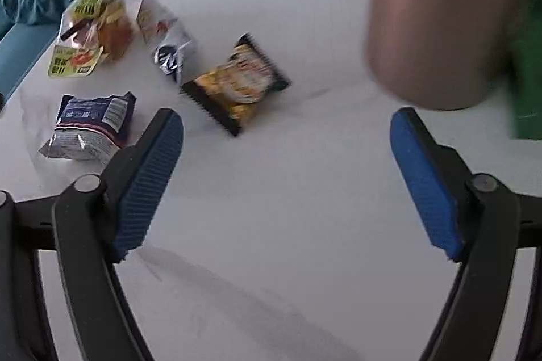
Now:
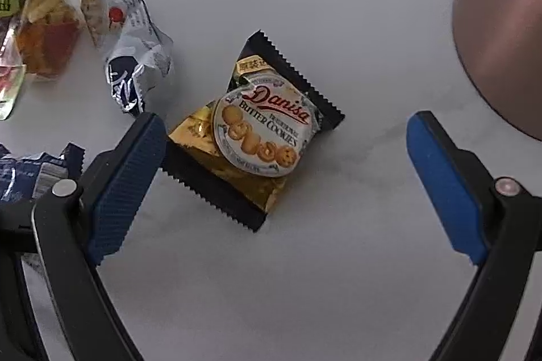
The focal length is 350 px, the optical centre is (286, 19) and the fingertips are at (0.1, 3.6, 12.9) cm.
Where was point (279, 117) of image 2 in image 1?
[253, 74]
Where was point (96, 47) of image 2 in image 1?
[146, 44]
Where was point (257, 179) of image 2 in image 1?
[239, 103]
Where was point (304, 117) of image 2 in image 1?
[266, 75]
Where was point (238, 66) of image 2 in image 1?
[235, 49]
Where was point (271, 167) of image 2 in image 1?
[247, 97]
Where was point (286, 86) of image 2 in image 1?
[258, 59]
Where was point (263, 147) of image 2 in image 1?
[244, 88]
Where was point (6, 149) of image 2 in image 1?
[77, 99]
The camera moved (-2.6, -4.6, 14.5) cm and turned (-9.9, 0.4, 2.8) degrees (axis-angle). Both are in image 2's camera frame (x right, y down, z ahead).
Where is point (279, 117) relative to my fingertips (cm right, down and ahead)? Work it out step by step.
In image 1: (253, 74)
Lens distortion: small
Corrected for the turn = (253, 74) rotated by (9.9, -0.4, -2.8) degrees = (252, 15)
Shift in y = 15 − 117 = -102 px
Pixels from centre = 15 − 19 = -4 px
Depth = (focal length × move down − pixels from centre × move ahead) / shift = (350 × (-4.6) − (-4) × 14.5) / (-102) = (-1610 − (-58)) / (-102) = -1552 / (-102) = 15.2 cm
Right of the camera = (x − centre x) × depth / focal length = (279 − 286) × 15.2 / 350 = -0.3 cm
Down from the camera = (y − centre y) × depth / focal length = (117 − 19) × 15.2 / 350 = 4.3 cm
From the fingertips = (right, down, depth) − fingertips = (-0.3, 4.3, 15.2) − (0.1, 3.6, 12.9) = (-0.4, 0.7, 2.3) cm
Between the fingers? no
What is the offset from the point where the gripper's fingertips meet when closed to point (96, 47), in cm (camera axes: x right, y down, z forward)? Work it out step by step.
In image 1: (146, 44)
Lens distortion: large, but it mostly cancels out here
Corrected for the turn = (146, 44) rotated by (9.9, -0.4, -2.8) degrees = (143, -10)
Shift in y = -10 − 47 = -57 px
Pixels from centre = -10 − 19 = -29 px
Depth = (focal length × move down − pixels from centre × move ahead) / shift = (350 × (-4.6) − (-29) × 14.5) / (-57) = (-1610 − (-420.5)) / (-57) = -1189.5 / (-57) = 20.9 cm
Right of the camera ≈ -12.7 cm
Down from the camera ≈ 1.9 cm
From the fingertips = (right, down, depth) − fingertips = (-12.7, 1.9, 20.9) − (0.1, 3.6, 12.9) = (-12.8, -1.7, 8.0) cm
Between the fingers? no
